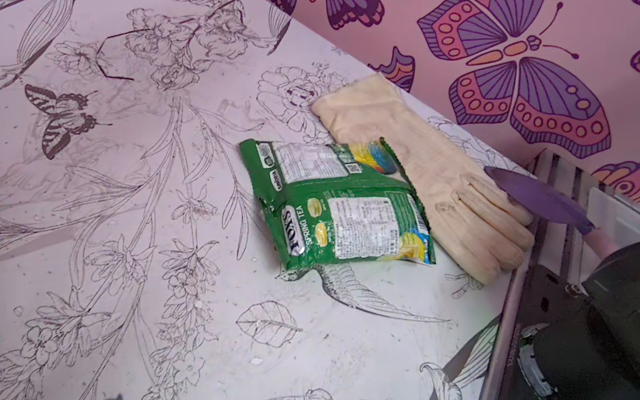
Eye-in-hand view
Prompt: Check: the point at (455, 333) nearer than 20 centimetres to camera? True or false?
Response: False.

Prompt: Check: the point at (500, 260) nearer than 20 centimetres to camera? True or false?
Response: False.

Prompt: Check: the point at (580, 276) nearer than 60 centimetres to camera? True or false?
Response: True.

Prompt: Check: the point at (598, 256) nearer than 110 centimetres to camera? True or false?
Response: True.

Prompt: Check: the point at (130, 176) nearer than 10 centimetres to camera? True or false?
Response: False.

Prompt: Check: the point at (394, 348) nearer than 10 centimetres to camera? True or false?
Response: False.

